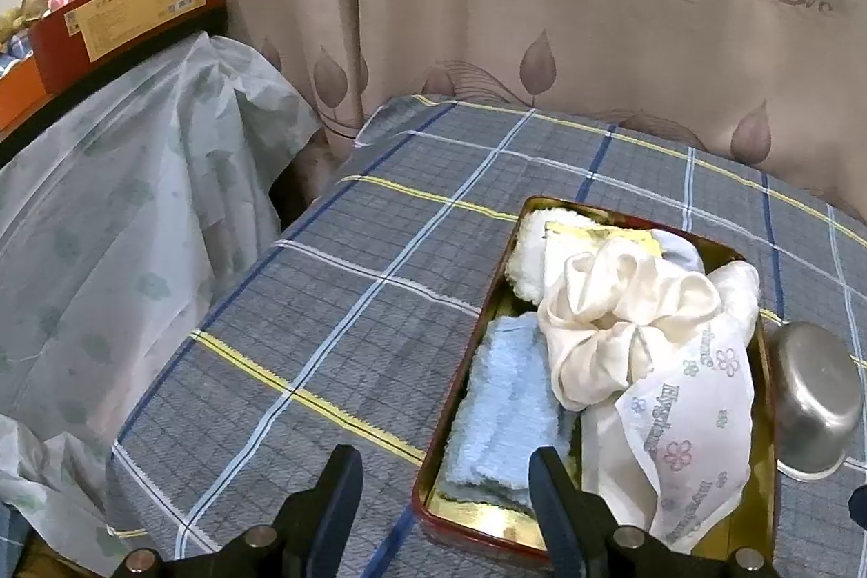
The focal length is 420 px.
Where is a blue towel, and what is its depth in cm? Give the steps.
Position in the image: (510, 414)
Edge pixels: (464, 396), (572, 428)
Apparent span = sqrt((572 - 464)^2 + (428 - 396)^2) = 113 px
Real span: about 5.8 cm
Distance = focal length * real span / apparent span = 420 * 5.8 / 113 = 21.6 cm
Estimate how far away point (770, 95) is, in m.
0.316
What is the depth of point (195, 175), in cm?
57.3
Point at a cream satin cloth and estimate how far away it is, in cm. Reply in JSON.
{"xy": [621, 311], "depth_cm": 17.5}
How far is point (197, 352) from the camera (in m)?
0.272
